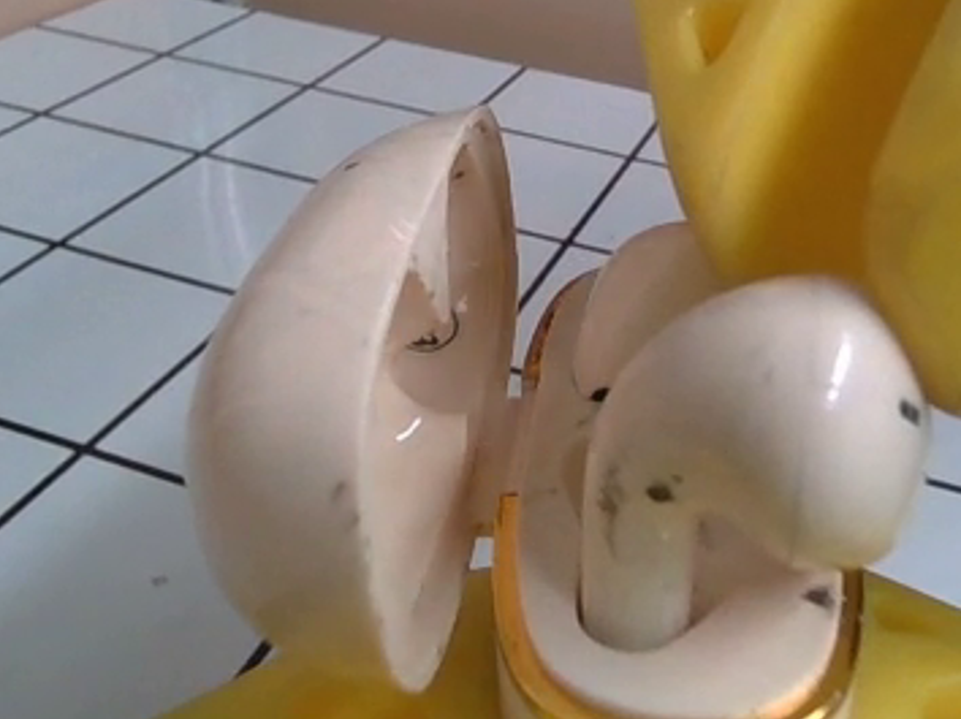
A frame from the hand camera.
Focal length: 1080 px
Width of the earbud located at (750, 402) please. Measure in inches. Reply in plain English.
The true width of the earbud located at (750, 402) is 0.6 in.
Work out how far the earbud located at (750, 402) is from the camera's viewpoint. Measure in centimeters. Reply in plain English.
Seen from the camera, the earbud located at (750, 402) lies at a depth of 5.4 cm.
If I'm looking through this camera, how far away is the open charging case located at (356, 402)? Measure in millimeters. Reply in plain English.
The open charging case located at (356, 402) is at a depth of 63 mm.
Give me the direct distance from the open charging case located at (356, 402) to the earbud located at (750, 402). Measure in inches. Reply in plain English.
In the real scene, the open charging case located at (356, 402) and the earbud located at (750, 402) are separated by 0.9 in, point to point.
